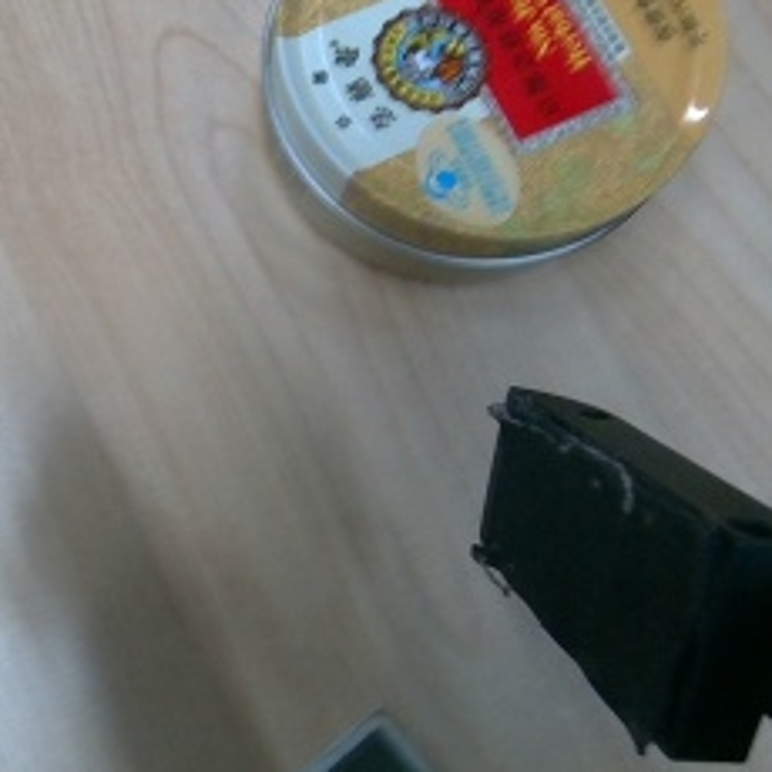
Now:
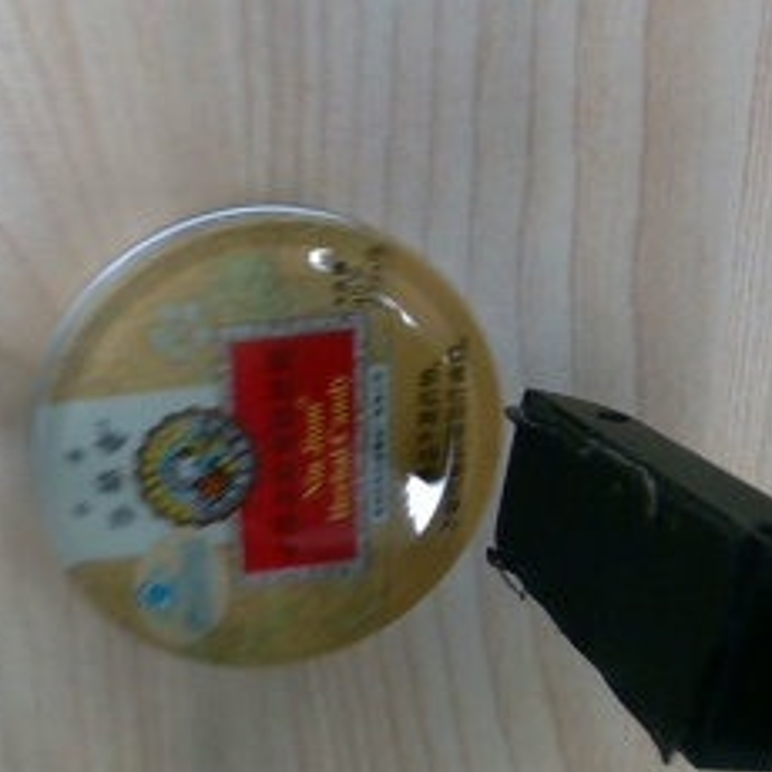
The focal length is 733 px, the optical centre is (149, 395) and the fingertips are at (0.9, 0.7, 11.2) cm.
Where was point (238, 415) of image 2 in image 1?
[445, 5]
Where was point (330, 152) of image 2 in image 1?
out of view
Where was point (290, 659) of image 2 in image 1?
[610, 214]
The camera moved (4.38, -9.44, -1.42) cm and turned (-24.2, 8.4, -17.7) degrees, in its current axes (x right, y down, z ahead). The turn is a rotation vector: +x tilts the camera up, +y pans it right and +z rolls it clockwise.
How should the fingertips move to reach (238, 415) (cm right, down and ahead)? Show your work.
In image 1: (445, 5)
Lens distortion: small
Without the rotation = (445, 5) rotated by (24.2, -8.4, 17.7) degrees = (596, -334)
Parallax in y = -334 − 415 = -749 px
Pixels from centre = -334 − 395 = -729 px
Depth = (focal length × move down − pixels from centre × move ahead) / parallax = (733 × (-9.44) − (-729) × (-1.42)) / (-749) = (-6919.52 − 1035.18) / (-749) = -7954.7 / (-749) = 10.6 cm
Right of the camera = (x − centre x) × depth / focal length = (238 − 149) × 10.6 / 733 = 1.3 cm
Down from the camera = (y − centre y) × depth / focal length = (415 − 395) × 10.6 / 733 = 0.3 cm
Offset = (right, down, depth) − fingertips = (1.3, 0.3, 10.6) − (0.9, 0.7, 11.2) = (0.4, -0.4, -0.6) cm
Is that point where the fingertips would close? yes
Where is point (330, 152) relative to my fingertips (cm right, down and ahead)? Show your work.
In image 1: out of view, so can't triangulate
Depth ≈ 11.9 cm
Right of the camera = (x − centre x) × depth / focal length = (330 − 149) × 11.9 / 733 = 2.9 cm
Down from the camera = (y − centre y) × depth / focal length = (152 − 395) × 11.9 / 733 = -3.9 cm
Offset = (right, down, depth) − fingertips = (2.9, -3.9, 11.9) − (0.9, 0.7, 11.2) = (2.0, -4.6, 0.7) cm
Is that point where the fingertips would close? no
